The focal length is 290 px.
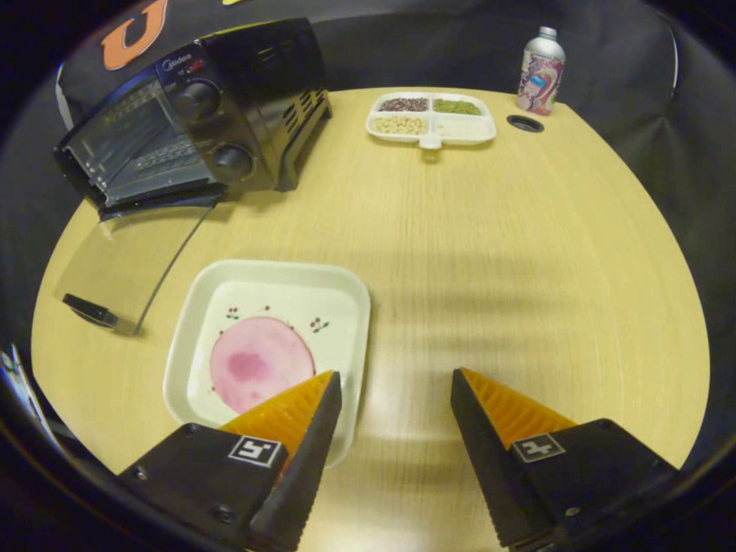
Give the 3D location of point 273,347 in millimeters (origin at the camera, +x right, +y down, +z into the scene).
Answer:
(-63, 54, 173)

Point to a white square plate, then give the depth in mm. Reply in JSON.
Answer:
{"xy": [275, 274], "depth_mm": 199}

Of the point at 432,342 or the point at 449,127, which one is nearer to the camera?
the point at 432,342

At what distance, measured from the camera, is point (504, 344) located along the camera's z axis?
0.159 m

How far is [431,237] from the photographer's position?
20.8 centimetres

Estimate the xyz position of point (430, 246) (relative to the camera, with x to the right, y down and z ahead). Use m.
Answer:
(0.047, -0.025, 0.204)

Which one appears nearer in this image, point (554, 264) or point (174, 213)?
point (554, 264)

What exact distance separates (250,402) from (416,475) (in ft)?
0.381

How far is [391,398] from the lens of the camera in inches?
6.02

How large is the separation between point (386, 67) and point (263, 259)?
483mm

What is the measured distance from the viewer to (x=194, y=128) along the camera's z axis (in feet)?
0.530

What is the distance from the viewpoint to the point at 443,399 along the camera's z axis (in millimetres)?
148

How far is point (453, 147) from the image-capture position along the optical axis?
26.8cm

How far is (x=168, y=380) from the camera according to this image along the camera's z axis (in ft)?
0.515

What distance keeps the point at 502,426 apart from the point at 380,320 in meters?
0.111

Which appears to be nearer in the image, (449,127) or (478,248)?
(478,248)

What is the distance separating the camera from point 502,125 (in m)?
0.286

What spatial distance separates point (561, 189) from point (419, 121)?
0.611 feet

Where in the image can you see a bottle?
(542, 70)

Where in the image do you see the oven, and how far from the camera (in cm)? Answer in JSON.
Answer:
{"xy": [197, 122], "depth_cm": 15.3}
